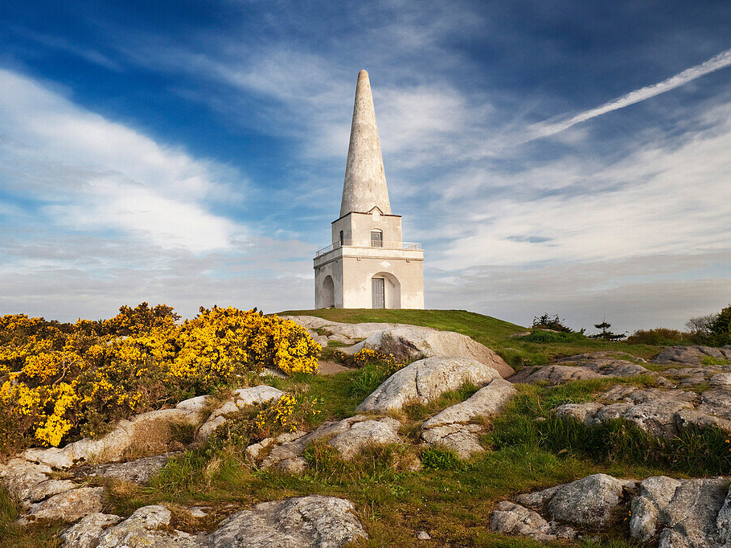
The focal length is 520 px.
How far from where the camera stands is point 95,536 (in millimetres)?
5637

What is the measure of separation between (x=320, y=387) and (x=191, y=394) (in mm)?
3011

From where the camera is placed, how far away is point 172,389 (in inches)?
420

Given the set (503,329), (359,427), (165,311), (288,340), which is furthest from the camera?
(503,329)

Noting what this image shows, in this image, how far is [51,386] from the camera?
9861 millimetres

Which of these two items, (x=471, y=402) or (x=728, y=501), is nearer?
(x=728, y=501)

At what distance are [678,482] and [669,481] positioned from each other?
4.6 inches

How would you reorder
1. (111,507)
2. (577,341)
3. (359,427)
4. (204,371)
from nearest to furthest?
(111,507) → (359,427) → (204,371) → (577,341)

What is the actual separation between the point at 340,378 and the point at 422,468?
577cm

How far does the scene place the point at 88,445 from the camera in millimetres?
8735

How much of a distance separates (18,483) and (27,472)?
0.27 metres

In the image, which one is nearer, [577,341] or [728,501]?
[728,501]

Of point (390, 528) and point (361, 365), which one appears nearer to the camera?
point (390, 528)

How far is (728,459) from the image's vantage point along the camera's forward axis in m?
7.07

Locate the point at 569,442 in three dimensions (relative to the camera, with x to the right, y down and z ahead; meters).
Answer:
(3.31, 2.73, 8.25)

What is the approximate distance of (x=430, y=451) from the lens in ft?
26.6

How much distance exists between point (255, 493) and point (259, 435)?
1.79 meters

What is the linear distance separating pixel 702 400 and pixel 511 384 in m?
3.60

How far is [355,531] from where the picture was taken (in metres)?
5.64

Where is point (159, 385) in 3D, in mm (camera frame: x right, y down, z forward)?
(-4133, 2244, 10489)

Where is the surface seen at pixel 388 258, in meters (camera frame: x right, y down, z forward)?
(1.70, -1.16, 38.50)

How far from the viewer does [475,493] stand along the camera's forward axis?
6.99m

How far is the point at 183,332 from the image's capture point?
13.5 m
